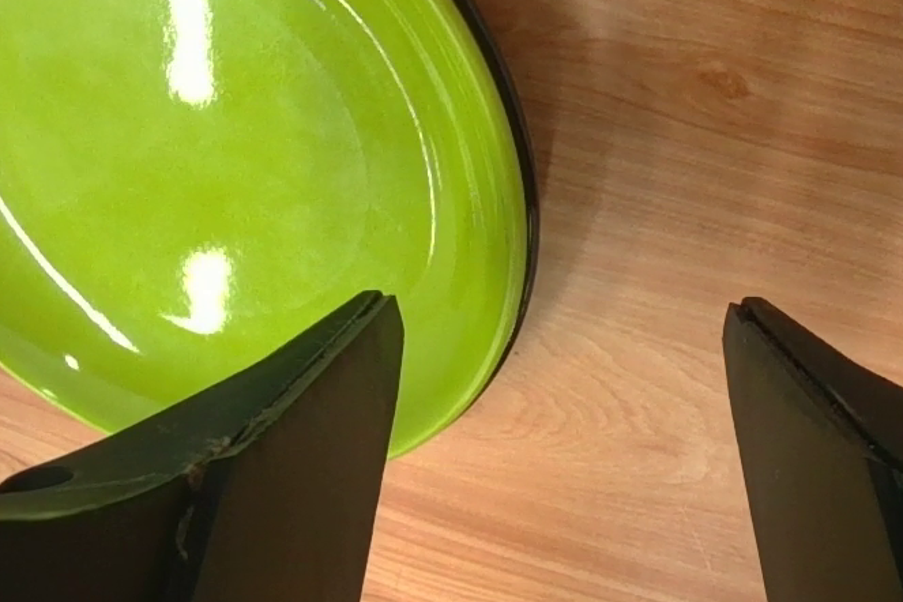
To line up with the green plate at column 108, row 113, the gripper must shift left.
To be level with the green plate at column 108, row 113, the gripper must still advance 0.05 m.
